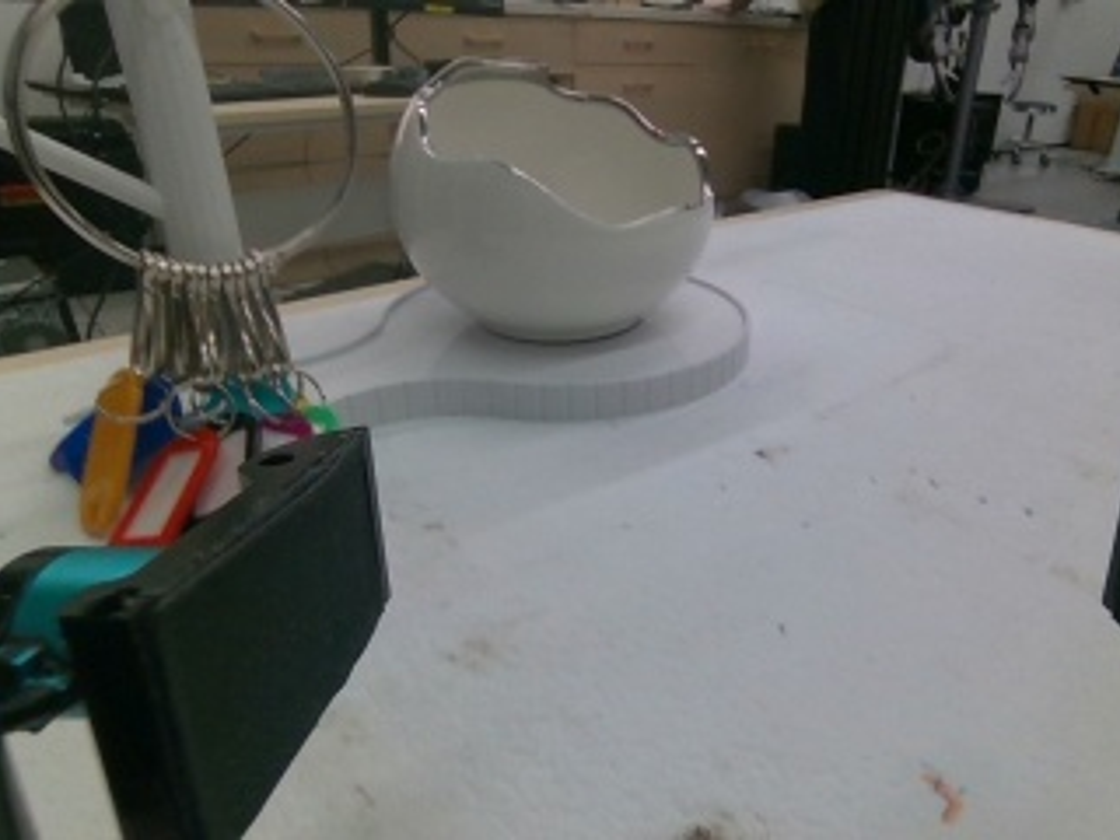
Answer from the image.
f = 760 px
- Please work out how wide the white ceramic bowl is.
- around 4.9 inches
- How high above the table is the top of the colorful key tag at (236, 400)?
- around 1.2 inches
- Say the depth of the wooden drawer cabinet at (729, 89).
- around 123.5 inches
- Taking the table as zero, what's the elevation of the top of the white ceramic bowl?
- around 4.3 inches
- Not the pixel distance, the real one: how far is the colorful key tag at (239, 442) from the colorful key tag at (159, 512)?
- around 1.2 inches
